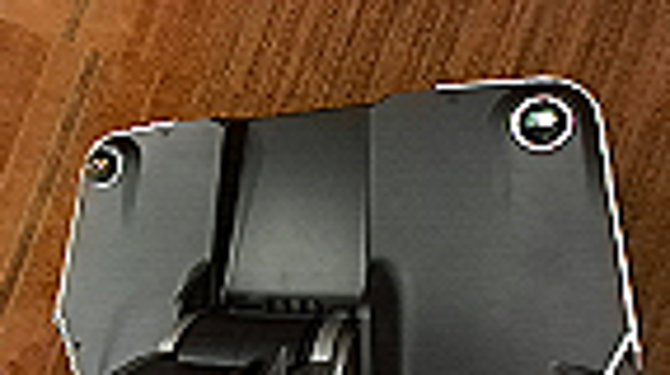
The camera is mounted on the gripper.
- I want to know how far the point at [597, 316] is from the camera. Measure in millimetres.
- roughly 366 mm
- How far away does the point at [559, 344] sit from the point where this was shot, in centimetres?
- roughly 37.0 cm
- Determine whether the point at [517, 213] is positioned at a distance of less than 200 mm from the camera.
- no
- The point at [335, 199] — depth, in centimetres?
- roughly 48.7 cm
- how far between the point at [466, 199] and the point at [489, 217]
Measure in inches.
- roughly 1.1 in
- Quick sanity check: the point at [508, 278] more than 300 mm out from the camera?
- yes
